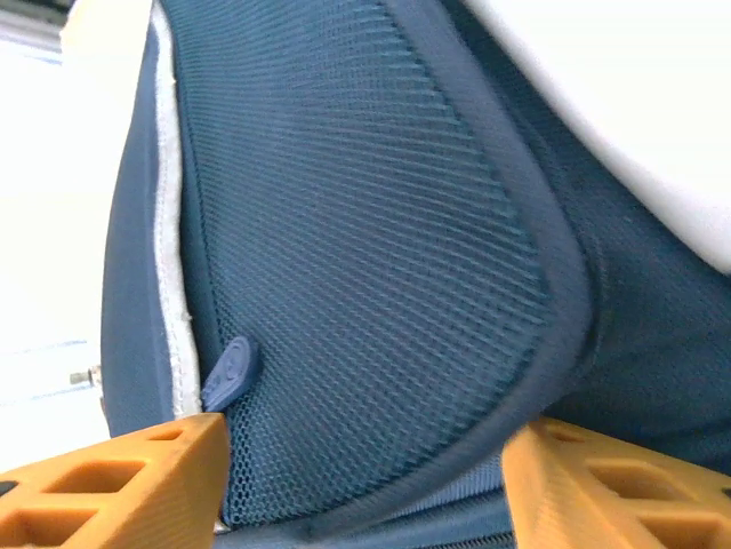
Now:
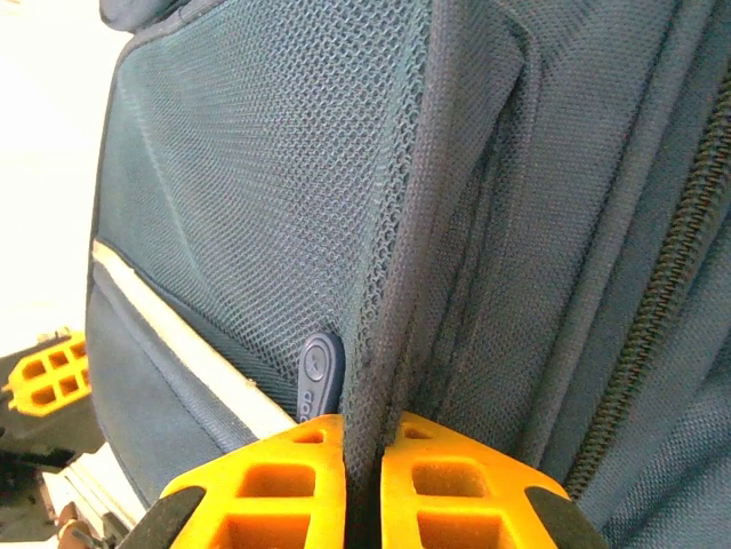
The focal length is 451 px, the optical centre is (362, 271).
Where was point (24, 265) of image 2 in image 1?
[60, 304]
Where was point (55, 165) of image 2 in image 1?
[90, 203]
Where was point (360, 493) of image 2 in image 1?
on the gripper
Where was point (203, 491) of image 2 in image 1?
on the gripper
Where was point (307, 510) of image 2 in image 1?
on the gripper
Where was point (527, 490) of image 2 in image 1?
on the gripper
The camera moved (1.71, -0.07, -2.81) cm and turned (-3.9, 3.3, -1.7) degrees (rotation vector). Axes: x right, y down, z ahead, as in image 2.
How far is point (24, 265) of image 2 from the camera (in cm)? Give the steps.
Same point in image 1: (60, 304)
Lens distortion: small
Corrected for the turn = (60, 304) rotated by (3.9, -3.3, 1.7) degrees = (21, 264)
Parallax in x = 21 - 24 = -3 px, too small to triangulate
Estimated depth ~ 69.7 cm
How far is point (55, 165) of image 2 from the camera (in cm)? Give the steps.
Same point in image 1: (90, 203)
Lens distortion: small
Corrected for the turn = (90, 203) rotated by (3.9, -3.3, 1.7) degrees = (52, 159)
Parallax in y = 159 - 165 = -6 px, too small to triangulate
Estimated depth ~ 61.2 cm
